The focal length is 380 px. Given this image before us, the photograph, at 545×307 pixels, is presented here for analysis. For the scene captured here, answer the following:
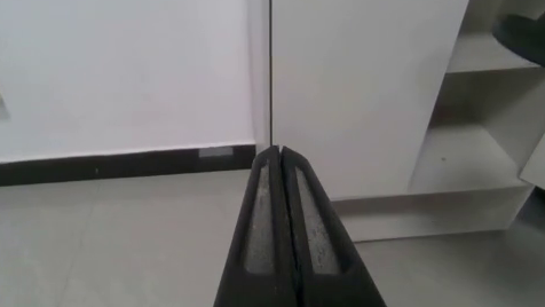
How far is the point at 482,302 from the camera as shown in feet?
1.92

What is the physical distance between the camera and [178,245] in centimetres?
64.1

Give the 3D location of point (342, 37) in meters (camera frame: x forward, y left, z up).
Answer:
(0.421, -0.076, 0.127)

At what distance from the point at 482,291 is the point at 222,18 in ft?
2.00

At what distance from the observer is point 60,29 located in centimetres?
58.9

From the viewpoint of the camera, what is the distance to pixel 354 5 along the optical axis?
0.40 m

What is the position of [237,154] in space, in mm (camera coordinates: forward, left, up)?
(764, 74, -2)

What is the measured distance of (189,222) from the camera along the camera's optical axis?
2.228 ft

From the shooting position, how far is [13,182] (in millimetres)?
723

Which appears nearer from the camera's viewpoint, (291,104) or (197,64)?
(291,104)

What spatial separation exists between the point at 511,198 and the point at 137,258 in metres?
0.64

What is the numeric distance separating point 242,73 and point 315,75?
260 mm

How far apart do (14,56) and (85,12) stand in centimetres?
15.0

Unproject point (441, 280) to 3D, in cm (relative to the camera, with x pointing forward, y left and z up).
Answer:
(61.3, -27.5, -20.8)

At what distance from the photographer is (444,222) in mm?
686

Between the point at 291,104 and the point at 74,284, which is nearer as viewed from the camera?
the point at 291,104

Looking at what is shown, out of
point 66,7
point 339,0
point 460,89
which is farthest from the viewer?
point 460,89

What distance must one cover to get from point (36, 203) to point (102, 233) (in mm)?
171

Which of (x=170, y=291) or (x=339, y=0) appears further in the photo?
(x=170, y=291)

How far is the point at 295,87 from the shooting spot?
44.8cm

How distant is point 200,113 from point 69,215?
32.0 cm

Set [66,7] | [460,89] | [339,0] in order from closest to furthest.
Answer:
[339,0] < [66,7] < [460,89]

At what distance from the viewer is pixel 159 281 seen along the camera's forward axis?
0.59 m
